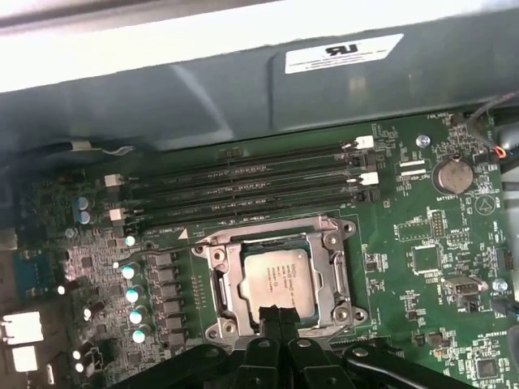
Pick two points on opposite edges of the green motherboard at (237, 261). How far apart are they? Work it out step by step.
Physical size ≈ 29.5 cm
Edges: (53, 270), (508, 248)
Size in the image = √((508 − 53)² + (270 − 248)²) = 456 px
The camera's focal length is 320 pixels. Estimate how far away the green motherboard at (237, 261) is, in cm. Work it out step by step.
Distance = focal length × physical size / size in the image = 320 × 29.5 / 456 = 20.7 cm
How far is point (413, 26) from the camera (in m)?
0.08
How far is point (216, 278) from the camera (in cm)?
20.4
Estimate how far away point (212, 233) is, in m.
0.21
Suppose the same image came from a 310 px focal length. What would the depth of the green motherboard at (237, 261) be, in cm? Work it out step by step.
Distance = focal length × physical size / size in the image = 310 × 29.5 / 456 = 20.1 cm
